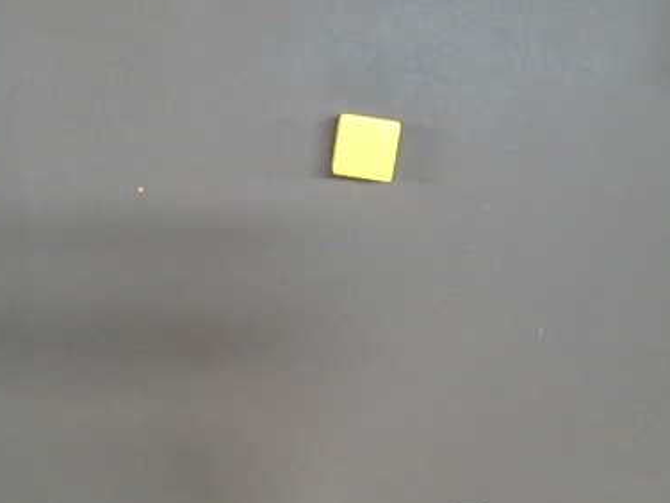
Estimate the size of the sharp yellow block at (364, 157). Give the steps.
Real span ≈ 5.0 cm
Edges: (361, 179), (370, 117)
Apparent span = √((370 − 361)² + (179 − 117)²) = 63 px
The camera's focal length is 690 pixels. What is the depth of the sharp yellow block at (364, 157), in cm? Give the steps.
Distance from the camera = focal length × real span / apparent span = 690 × 5.0 / 63 = 54.8 cm
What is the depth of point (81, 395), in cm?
67.3
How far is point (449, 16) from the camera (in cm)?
58.2
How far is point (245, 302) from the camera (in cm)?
64.5
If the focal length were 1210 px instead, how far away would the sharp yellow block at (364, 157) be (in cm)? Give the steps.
Distance from the camera = focal length × real span / apparent span = 1210 × 5.0 / 63 = 96.0 cm
